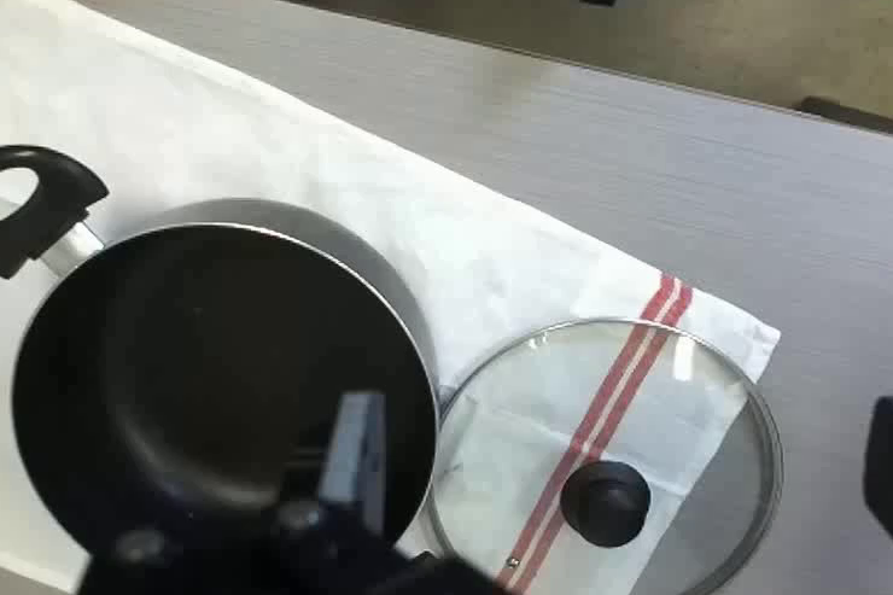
- If this photo were flipped left-to-right, would the dark round knob appear to the right or left of the pot handle?
a) right
b) left
- b
- Reading the photo row by row from the bottom, which of the dark round knob or the pot handle would you reach first?
a) the dark round knob
b) the pot handle
- a
- Should I advise someone starting from the dark round knob to search to the right in the image for the pot handle?
a) no
b) yes
- a
- Which of the dark round knob or the pot handle has the larger y coordinate if y increases downward in the image?
a) the dark round knob
b) the pot handle
- a
